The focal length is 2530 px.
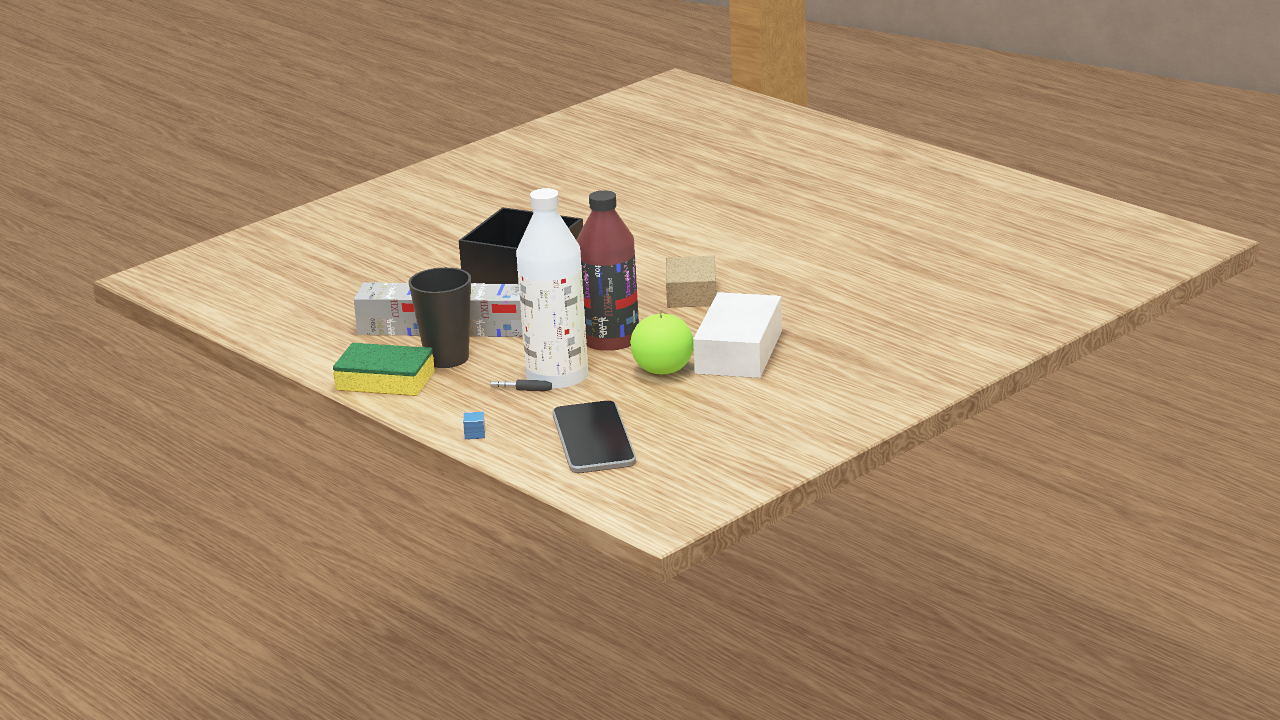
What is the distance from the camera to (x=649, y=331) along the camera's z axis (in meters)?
2.735

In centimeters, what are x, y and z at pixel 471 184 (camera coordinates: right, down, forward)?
(-22.0, -23.0, 330.3)

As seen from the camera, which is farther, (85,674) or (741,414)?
(85,674)

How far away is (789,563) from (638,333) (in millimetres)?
1469

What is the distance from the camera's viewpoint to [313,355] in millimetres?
2856

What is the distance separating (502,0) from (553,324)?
435.5 cm

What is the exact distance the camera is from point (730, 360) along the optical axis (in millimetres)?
2745

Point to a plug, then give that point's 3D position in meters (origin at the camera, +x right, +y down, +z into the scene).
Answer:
[524, 385], at (-0.125, 0.028, 2.741)

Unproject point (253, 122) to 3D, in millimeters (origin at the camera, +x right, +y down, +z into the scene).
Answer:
(-945, -581, 6175)

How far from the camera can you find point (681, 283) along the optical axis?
9.544ft

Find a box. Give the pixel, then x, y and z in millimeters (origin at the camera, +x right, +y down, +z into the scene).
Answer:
(738, 335), at (107, -27, 2745)

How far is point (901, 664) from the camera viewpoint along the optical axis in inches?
151.80

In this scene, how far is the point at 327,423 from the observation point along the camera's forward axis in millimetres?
4688

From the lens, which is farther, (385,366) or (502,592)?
(502,592)

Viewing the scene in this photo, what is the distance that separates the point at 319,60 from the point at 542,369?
3979 mm

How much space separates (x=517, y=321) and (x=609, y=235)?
0.541 feet

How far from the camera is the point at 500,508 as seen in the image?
14.309 ft

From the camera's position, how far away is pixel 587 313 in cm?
282.0
